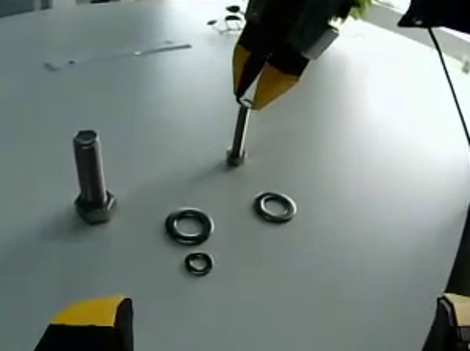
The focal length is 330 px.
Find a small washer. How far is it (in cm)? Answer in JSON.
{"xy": [265, 198], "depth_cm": 28.6}
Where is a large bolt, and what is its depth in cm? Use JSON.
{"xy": [95, 202], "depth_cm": 21.3}
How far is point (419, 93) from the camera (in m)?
0.741
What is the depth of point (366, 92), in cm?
63.1
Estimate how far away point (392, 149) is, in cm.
43.9
